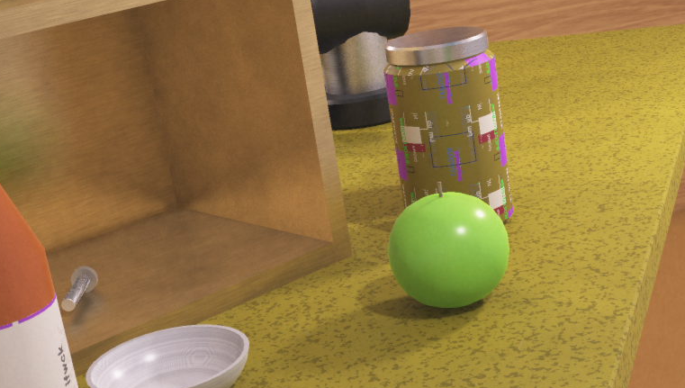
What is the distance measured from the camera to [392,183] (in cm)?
108.0

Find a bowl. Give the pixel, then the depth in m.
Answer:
[170, 367], 0.733 m

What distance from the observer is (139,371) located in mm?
727

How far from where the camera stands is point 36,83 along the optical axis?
956 millimetres

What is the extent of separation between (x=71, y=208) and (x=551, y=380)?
493mm

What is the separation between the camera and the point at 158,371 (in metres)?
0.73

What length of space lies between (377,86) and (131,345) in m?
0.66

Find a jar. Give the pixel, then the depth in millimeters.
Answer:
(447, 116), 870 millimeters

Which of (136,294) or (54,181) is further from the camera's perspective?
(54,181)

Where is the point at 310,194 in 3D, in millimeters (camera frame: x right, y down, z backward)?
(-25, 0, -894)

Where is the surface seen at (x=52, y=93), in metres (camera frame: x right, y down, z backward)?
(-0.240, -0.083, -0.966)

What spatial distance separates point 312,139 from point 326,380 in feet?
0.76

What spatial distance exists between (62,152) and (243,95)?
0.17 metres

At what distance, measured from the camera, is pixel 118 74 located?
3.291ft

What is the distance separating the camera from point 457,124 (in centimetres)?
87.2

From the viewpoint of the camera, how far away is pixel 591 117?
1.20 meters

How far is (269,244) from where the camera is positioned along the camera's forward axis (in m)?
0.91

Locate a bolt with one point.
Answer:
[80, 286]

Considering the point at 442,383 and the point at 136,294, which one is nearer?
the point at 442,383
